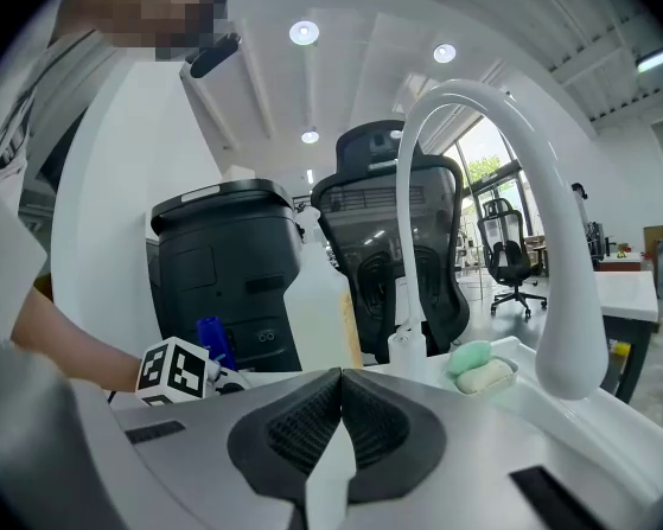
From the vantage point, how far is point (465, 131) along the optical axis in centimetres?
416.9

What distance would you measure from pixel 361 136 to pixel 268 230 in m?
0.43

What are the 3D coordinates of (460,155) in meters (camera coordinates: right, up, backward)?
(4.233, 3.740, -4.711)

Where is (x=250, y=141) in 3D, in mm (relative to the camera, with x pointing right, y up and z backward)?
(-3119, 4779, -5970)

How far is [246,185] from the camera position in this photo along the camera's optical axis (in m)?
0.49

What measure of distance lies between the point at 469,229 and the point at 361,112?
17.231 ft

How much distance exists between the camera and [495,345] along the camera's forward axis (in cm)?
28.9

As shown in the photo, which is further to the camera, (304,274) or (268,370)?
(268,370)

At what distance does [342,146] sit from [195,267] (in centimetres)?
63.8

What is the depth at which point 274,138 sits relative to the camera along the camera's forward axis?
5.99 metres

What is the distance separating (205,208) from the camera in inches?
19.86

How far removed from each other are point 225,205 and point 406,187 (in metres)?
0.55

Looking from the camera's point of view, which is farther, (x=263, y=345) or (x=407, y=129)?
(x=263, y=345)

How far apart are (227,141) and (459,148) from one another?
8.05 metres

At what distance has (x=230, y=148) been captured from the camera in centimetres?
591.5

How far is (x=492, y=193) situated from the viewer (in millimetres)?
3982

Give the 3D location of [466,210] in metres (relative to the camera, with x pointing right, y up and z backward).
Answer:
(4.445, 1.893, -4.986)

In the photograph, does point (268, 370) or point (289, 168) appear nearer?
point (268, 370)

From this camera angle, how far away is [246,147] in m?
6.00

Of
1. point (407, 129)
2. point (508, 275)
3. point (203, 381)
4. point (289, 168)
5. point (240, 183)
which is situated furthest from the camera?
point (289, 168)

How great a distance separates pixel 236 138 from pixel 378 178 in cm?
769.0

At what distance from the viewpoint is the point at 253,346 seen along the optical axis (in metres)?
0.51

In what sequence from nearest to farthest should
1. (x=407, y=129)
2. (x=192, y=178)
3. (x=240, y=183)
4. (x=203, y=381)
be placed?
(x=407, y=129)
(x=203, y=381)
(x=240, y=183)
(x=192, y=178)
